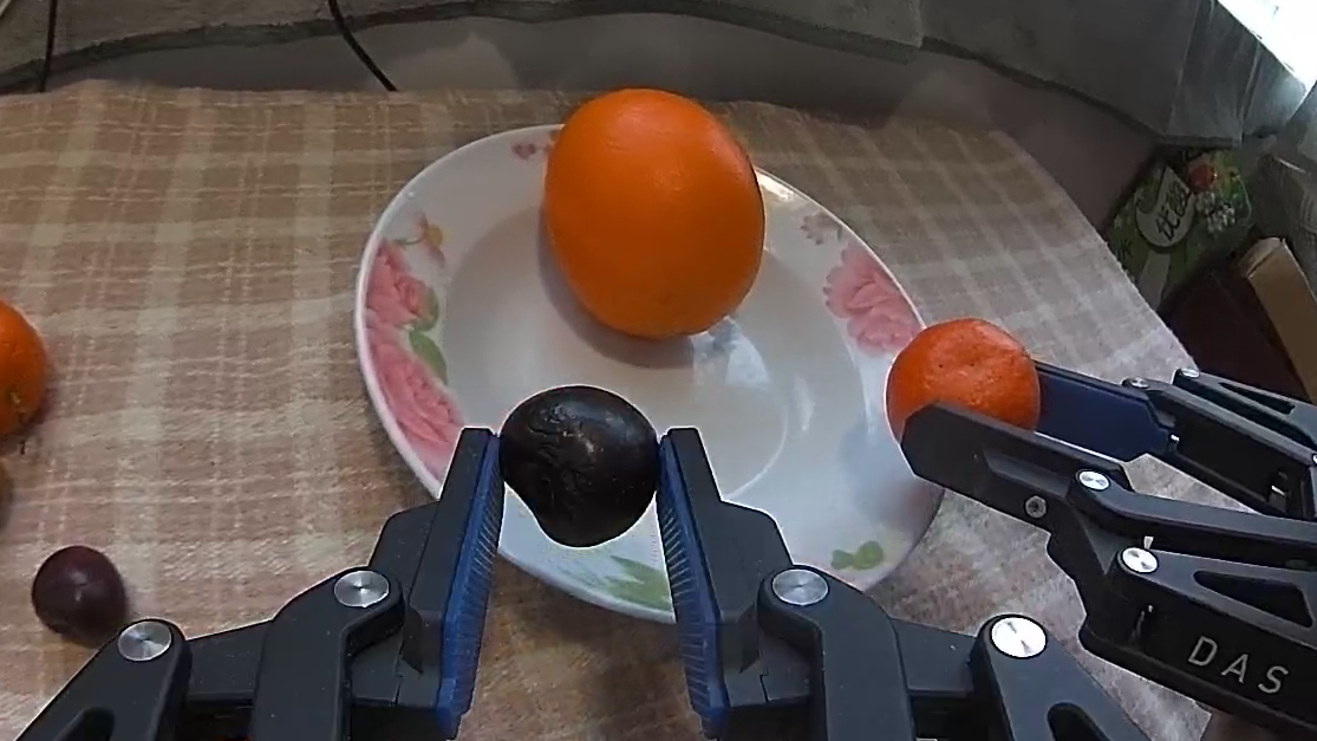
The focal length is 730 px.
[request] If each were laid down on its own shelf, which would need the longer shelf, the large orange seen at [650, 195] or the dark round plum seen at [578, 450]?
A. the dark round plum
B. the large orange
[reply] B.
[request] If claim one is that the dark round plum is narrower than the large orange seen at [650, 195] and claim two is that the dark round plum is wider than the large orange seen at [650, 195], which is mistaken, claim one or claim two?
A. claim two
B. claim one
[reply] A.
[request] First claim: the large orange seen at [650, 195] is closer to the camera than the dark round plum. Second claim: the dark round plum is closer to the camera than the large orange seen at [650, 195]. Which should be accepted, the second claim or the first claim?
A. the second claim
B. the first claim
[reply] A.
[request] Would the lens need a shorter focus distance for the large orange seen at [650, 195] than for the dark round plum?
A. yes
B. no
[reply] B.
